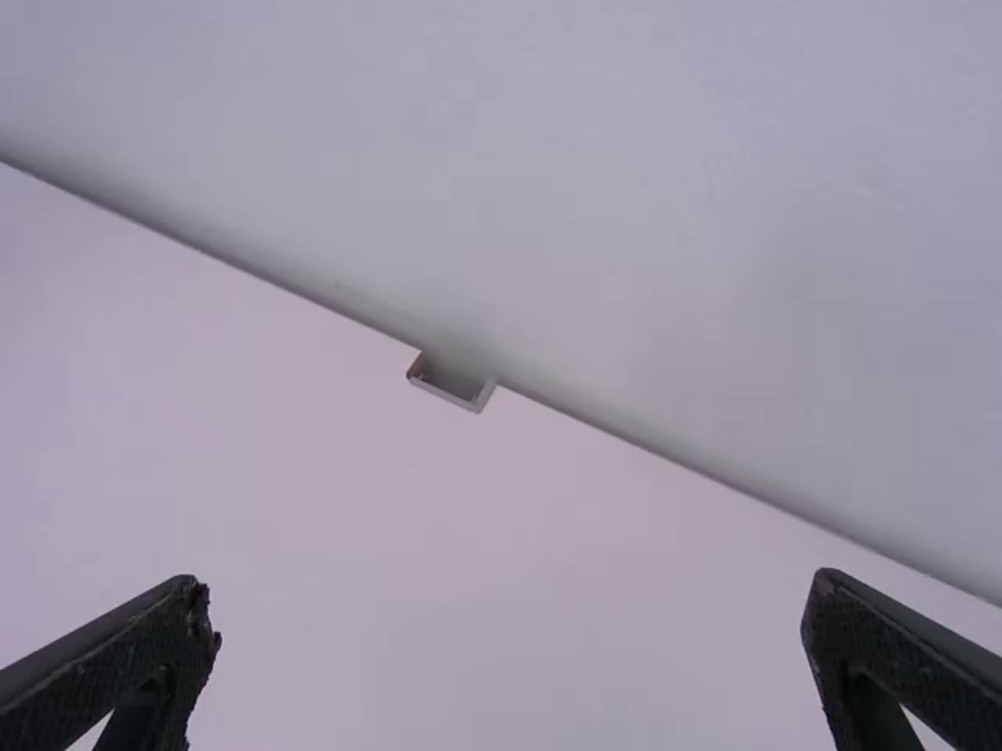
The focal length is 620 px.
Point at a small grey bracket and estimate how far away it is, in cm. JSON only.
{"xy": [461, 390], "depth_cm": 48.8}
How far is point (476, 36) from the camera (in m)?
0.302
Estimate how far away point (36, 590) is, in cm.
35.1
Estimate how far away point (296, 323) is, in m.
0.485
